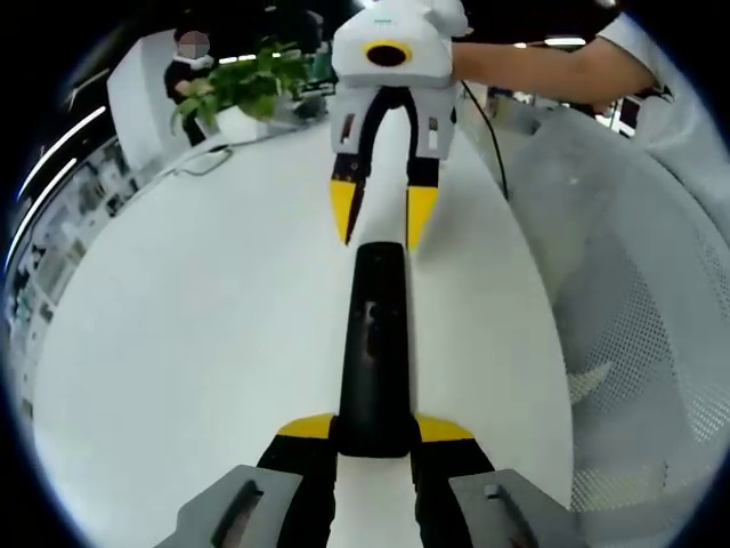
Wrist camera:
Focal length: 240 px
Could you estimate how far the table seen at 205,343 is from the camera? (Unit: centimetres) I'd say 15.7 cm.
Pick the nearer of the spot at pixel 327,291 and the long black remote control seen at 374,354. The long black remote control seen at 374,354.
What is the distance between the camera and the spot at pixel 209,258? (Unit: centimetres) 21.6 cm or so.
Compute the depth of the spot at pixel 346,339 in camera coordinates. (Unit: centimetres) The spot at pixel 346,339 sits about 15.1 cm away.
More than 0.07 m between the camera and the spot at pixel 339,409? yes
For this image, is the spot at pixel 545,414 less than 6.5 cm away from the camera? no
